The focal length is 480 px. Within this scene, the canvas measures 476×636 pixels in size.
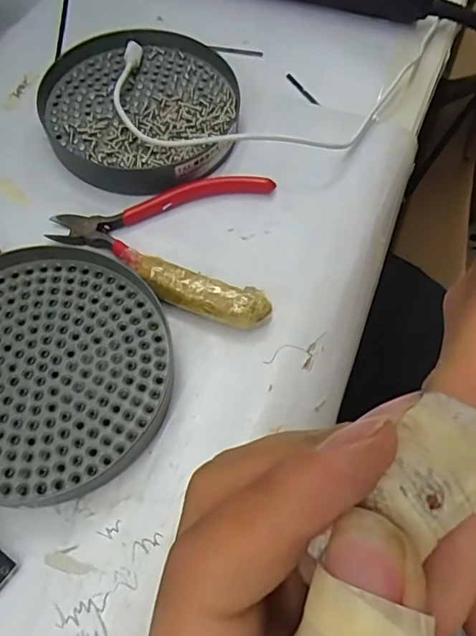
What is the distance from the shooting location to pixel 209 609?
0.270 ft

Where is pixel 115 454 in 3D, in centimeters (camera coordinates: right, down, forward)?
(-5.0, 5.6, 19.8)

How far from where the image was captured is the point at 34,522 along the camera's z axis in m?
0.195

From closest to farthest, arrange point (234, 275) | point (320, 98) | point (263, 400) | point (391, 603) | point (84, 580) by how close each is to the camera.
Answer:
1. point (391, 603)
2. point (84, 580)
3. point (263, 400)
4. point (234, 275)
5. point (320, 98)

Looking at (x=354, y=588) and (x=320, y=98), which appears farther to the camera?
(x=320, y=98)

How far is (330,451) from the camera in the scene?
83 mm

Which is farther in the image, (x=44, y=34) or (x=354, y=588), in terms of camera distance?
(x=44, y=34)

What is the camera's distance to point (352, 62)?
32.6cm

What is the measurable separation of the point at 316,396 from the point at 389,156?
6.19 inches

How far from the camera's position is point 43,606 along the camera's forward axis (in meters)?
0.182

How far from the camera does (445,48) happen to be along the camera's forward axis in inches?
13.67

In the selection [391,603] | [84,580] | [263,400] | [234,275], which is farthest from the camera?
[234,275]

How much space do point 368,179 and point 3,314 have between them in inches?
8.21

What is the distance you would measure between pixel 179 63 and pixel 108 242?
13.9 cm

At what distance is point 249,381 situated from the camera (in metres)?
0.224

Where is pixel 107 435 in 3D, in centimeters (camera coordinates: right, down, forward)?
(-5.5, 4.9, 20.2)

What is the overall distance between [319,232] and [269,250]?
3.1 centimetres

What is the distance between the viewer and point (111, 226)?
255mm

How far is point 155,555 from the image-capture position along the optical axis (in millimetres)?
191

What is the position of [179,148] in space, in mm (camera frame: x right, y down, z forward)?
(-32, -94, 267)

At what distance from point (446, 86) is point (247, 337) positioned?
68.1 cm

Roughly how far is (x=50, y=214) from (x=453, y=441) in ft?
0.784
